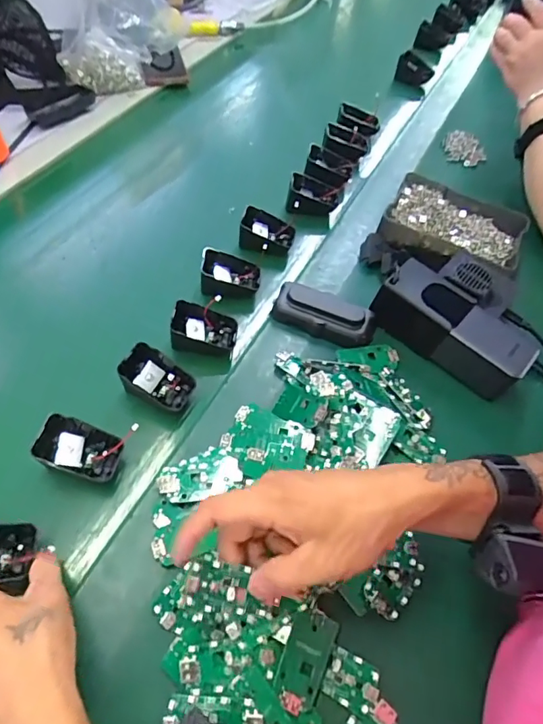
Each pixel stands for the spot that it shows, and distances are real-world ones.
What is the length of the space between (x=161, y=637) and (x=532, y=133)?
2.340 feet

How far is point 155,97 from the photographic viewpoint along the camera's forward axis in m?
0.794

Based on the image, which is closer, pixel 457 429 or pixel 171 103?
pixel 457 429

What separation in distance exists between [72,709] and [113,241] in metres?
0.525

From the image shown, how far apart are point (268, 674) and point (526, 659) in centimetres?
16.4

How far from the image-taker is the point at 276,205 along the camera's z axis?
1.150m

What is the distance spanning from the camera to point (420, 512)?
0.313 metres

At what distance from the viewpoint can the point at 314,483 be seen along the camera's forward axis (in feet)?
1.020

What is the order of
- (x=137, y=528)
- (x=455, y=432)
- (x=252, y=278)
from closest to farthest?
1. (x=137, y=528)
2. (x=455, y=432)
3. (x=252, y=278)

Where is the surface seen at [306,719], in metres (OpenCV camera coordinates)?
(0.021, 0.234, 0.326)

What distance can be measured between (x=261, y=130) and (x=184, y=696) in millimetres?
936

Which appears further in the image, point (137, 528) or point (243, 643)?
point (137, 528)

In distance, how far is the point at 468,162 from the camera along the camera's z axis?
0.781 m

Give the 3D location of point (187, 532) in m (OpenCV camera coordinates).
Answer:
(-0.053, 0.106, 0.300)

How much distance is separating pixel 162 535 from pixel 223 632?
0.082 m

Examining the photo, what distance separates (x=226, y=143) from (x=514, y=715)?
3.168 ft

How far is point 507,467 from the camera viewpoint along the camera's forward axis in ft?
1.154

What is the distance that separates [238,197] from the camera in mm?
1112

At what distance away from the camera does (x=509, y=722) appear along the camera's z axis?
305 millimetres

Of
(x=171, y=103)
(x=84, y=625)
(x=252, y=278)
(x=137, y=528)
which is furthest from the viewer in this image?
(x=171, y=103)

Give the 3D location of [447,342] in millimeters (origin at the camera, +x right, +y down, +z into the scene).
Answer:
(173, -20, 502)

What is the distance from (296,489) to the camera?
0.997ft

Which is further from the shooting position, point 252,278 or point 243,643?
point 252,278
